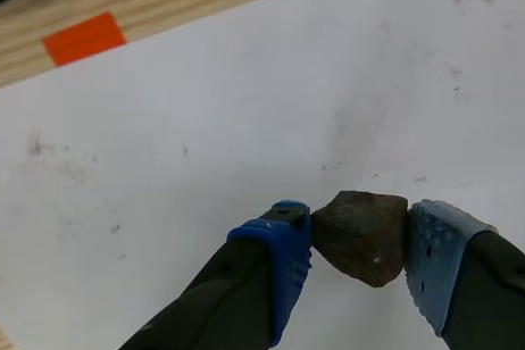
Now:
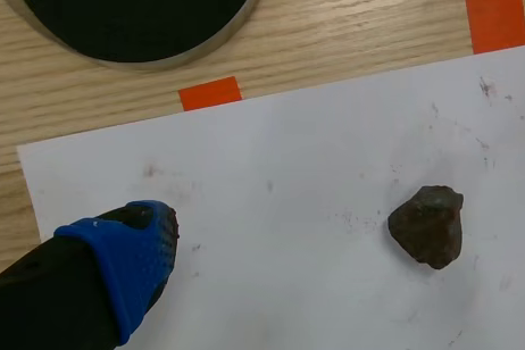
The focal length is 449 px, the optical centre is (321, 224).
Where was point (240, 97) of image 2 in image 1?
[123, 39]
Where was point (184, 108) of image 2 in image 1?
[55, 63]
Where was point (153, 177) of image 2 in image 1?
[42, 154]
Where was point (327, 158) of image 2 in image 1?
[251, 109]
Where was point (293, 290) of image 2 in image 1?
hidden
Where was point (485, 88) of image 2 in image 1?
out of view
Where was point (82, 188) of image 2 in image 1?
out of view
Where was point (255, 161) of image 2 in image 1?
[161, 123]
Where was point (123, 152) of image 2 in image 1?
out of view
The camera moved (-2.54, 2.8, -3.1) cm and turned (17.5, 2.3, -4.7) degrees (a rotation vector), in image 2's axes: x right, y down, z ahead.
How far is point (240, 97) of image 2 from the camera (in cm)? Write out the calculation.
Match in image 1: (123, 39)
Lens distortion: small
With the camera's turn undone = (123, 39) rotated by (-17.5, -2.3, 4.7) degrees = (127, 169)
Parallax in x = 127 - 240 = -113 px
Pixels from centre = 127 - 321 = -194 px
Depth = (focal length * move right - pixels from centre * move ahead) / parallax = (449 * (-2.54) - (-194) * (-3.1)) / (-113) = (-1140.46 - 601.4) / (-113) = -1741.86 / (-113) = 15.4 cm
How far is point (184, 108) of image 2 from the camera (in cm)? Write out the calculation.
Match in image 1: (55, 63)
Lens distortion: small
With the camera's turn undone = (55, 63) rotated by (-17.5, -2.3, 4.7) degrees = (57, 184)
Parallax in x = 57 - 184 = -127 px
Pixels from centre = 57 - 321 = -264 px
Depth = (focal length * move right - pixels from centre * move ahead) / parallax = (449 * (-2.54) - (-264) * (-3.1)) / (-127) = (-1140.46 - 818.4) / (-127) = -1958.86 / (-127) = 15.4 cm
